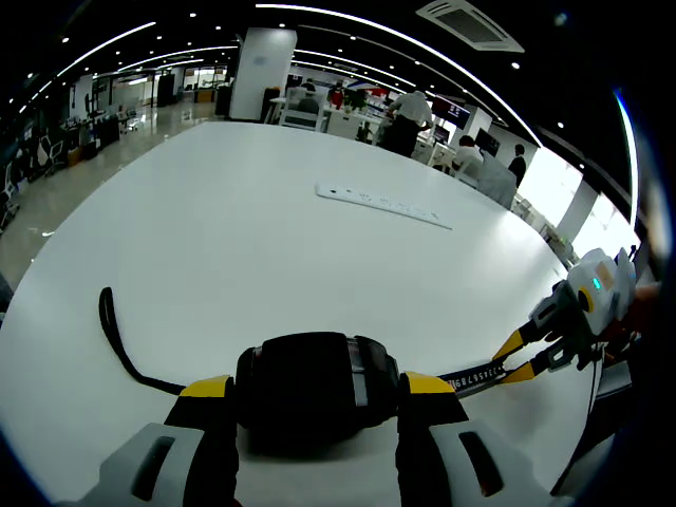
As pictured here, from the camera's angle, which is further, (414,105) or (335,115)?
(335,115)

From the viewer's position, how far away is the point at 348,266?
25.8 cm

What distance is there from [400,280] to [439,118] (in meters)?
4.104

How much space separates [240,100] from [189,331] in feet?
18.256

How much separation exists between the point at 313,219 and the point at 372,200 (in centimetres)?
15.6

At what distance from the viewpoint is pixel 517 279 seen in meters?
0.381

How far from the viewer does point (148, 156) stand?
360mm

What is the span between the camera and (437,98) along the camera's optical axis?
2.561 metres

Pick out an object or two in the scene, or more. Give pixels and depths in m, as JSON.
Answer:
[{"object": "black tape measure case", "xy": [315, 386], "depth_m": 0.076}]

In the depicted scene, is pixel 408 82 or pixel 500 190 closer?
pixel 500 190

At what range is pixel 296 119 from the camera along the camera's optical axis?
232.9 cm

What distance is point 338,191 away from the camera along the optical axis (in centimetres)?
39.5

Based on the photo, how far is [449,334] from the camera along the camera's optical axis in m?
0.222

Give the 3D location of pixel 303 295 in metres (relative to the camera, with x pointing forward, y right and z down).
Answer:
(0.214, -0.020, 0.027)

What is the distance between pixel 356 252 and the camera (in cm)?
28.1

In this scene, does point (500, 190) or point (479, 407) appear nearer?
point (479, 407)

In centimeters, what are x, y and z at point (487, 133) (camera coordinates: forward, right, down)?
(264.3, 289.7, -237.5)

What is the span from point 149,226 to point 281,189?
21.6 centimetres
